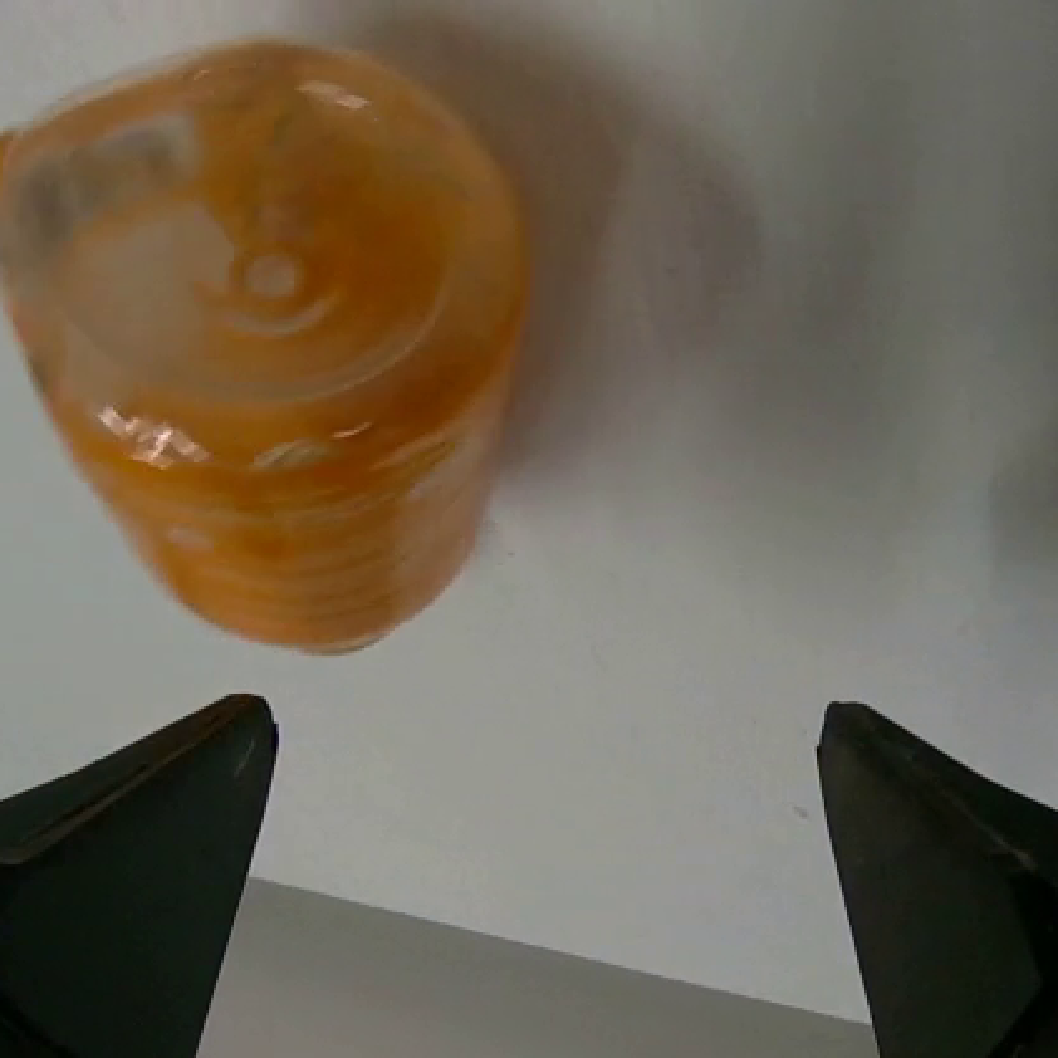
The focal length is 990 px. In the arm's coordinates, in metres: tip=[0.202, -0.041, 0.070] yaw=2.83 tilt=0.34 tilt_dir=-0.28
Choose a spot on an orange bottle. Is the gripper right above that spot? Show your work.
Orange bottle: pixel (257, 257)
Spot straight below the gripper: (661, 460)
Offset right in the image ≈ -0.040 m
Offset up in the image ≈ 0.062 m
Image right, in the arm's axes = (cos(yaw), sin(yaw)) = (cos(2.83), sin(2.83)) = (-0.952, 0.307)
Image up, in the arm's axes = (-sin(yaw), cos(yaw)) = (-0.307, -0.952)
Move = offset right × image right + offset up × image up = -0.040 × (-0.952, 0.307) + 0.062 × (-0.307, -0.952) = (0.019, -0.071) m
Goal = tip + move = (0.202, -0.041) + (0.019, -0.071) = (0.221, -0.112) m
Distance to move = √(0.019² + (-0.071)²) = 0.073 m
Lined up (within 0.02 m)? 0.073 ≥ 0.02, so no
